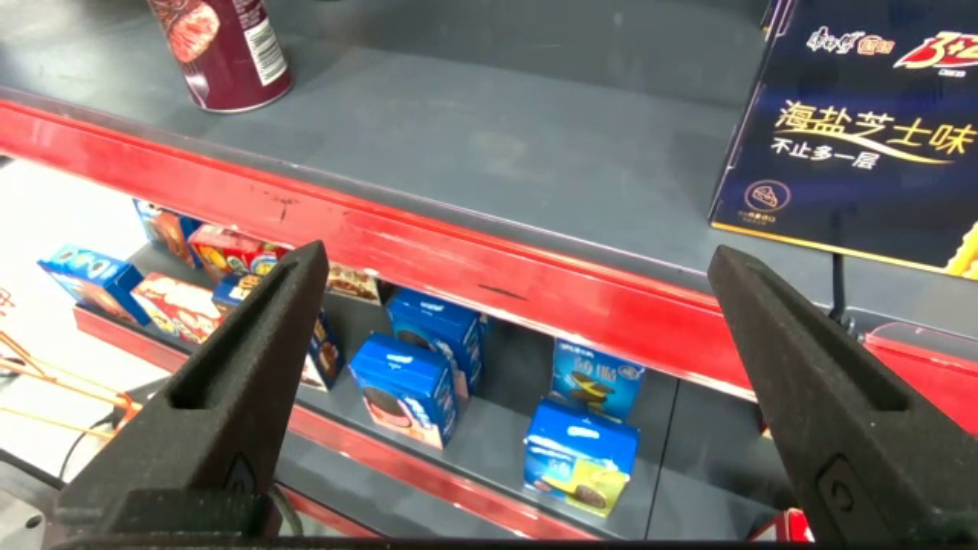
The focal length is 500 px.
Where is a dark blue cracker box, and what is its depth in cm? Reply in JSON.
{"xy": [402, 373], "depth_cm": 50.9}
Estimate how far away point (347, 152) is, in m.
0.291
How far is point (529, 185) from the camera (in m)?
0.264
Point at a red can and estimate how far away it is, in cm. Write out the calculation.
Location: (225, 48)
Opposite edges: (179, 63), (269, 26)
Span in pixels = √((269 − 179)² + (63 − 26)²) = 97 px
True span ≈ 5.9 cm
Depth = focal length × true span / span in pixels = 500 × 5.9 / 97 = 30.4 cm
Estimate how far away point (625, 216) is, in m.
0.246
